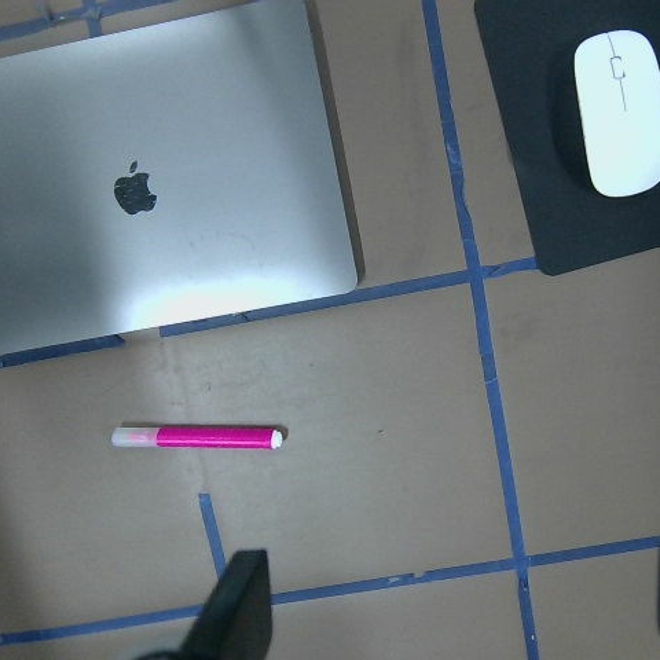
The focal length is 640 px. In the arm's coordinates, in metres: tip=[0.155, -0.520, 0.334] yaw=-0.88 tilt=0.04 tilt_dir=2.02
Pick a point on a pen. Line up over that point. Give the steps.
Pen: at (127, 436)
Spot straight below the gripper: (445, 358)
Gap right in the picture ≈ -0.256 m
Gap up in the picture ≈ -0.057 m
Picture right, in the arm's axes = (cos(yaw), sin(yaw)) = (cos(-0.88), sin(-0.88)) = (0.637, -0.771)
Picture up, in the arm's axes = (-sin(yaw), cos(yaw)) = (0.771, 0.637)
Move = gap right × picture right + gap up × picture up = -0.256 × (0.637, -0.771) + (-0.057) × (0.771, 0.637) = (-0.207, 0.161) m
Goal = tip + move = (0.155, -0.520) + (-0.207, 0.161) = (-0.052, -0.359) m
Distance to move = √((-0.207)² + 0.161²) = 0.262 m
Already lined up (within 0.02 m)? 0.262 ≥ 0.02, so no
